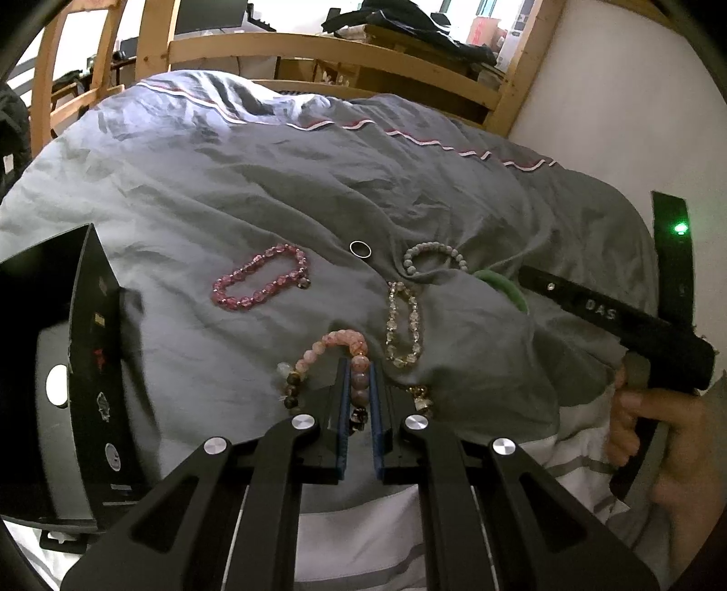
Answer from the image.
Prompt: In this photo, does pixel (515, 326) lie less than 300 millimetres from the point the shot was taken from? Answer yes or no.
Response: yes

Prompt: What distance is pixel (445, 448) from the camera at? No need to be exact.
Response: about 67 millimetres

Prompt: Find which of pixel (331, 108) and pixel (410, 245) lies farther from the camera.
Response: pixel (331, 108)

